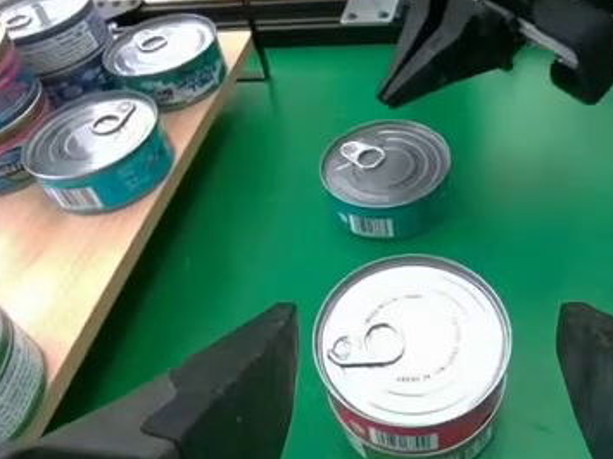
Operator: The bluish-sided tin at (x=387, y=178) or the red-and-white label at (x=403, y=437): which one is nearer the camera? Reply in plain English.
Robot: Between the red-and-white label at (x=403, y=437) and the bluish-sided tin at (x=387, y=178), the nearer to the camera turns out to be the red-and-white label.
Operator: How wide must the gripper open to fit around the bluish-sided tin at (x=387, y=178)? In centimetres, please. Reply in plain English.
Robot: The real-world width of the bluish-sided tin at (x=387, y=178) is close to 8.1 centimetres.
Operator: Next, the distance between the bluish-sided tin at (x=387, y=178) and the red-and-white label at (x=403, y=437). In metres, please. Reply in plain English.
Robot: Taking depth into account, the bluish-sided tin at (x=387, y=178) and the red-and-white label at (x=403, y=437) are 0.177 metres apart.
